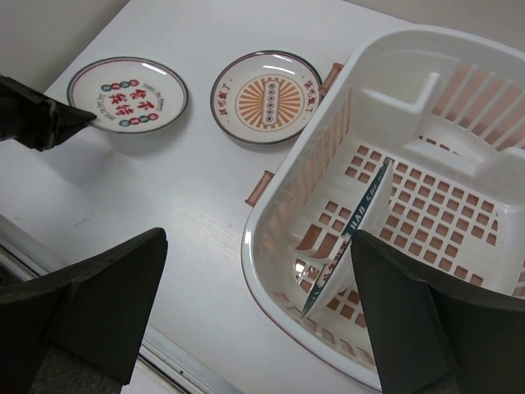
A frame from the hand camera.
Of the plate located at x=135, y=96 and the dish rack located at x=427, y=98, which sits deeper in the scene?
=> I'd go with the plate.
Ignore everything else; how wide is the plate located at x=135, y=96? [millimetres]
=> About 202 mm, judging by the image.
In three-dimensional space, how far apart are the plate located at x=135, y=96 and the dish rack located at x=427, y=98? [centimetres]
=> Roughly 49.3 cm.
